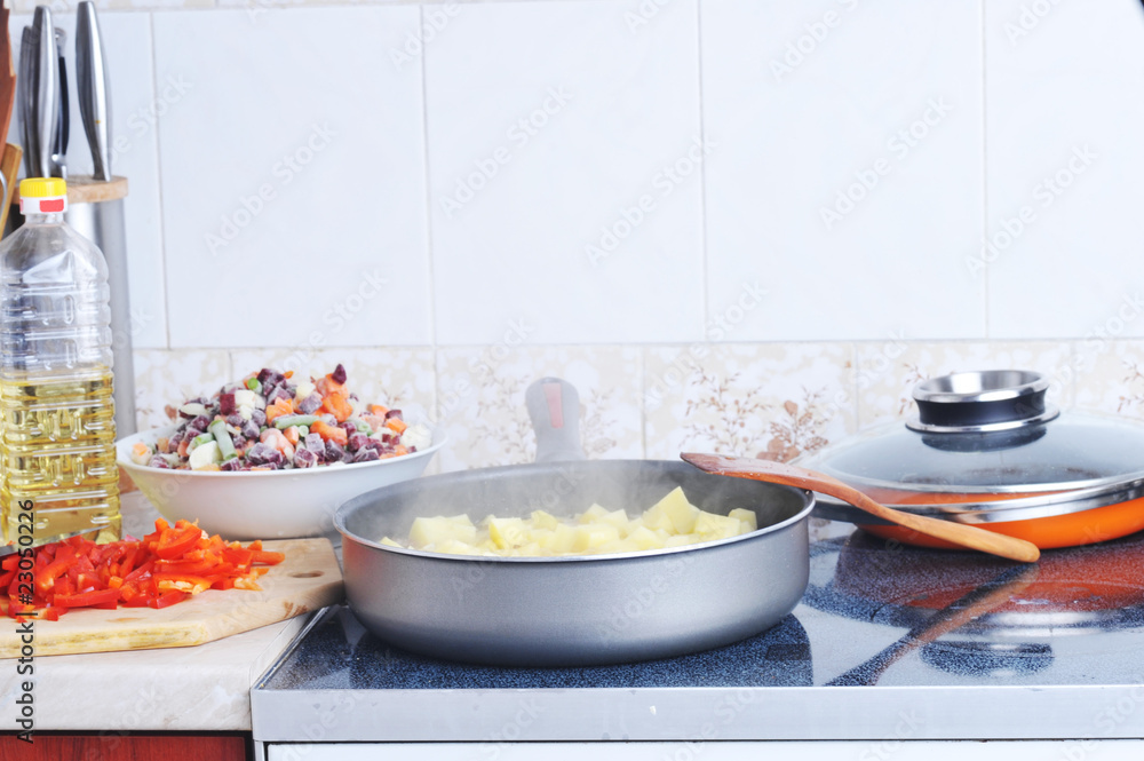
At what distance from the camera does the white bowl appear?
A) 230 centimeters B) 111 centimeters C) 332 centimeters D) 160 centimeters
B) 111 centimeters

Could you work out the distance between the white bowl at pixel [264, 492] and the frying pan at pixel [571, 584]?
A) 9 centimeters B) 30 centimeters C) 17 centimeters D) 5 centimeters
B) 30 centimeters

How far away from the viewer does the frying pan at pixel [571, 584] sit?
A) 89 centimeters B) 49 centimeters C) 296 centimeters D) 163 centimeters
A) 89 centimeters

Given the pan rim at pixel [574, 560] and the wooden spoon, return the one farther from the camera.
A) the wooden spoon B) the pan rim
A) the wooden spoon

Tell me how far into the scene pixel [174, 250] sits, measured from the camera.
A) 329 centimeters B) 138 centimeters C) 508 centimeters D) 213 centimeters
B) 138 centimeters

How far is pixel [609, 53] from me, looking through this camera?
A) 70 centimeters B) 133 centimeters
B) 133 centimeters

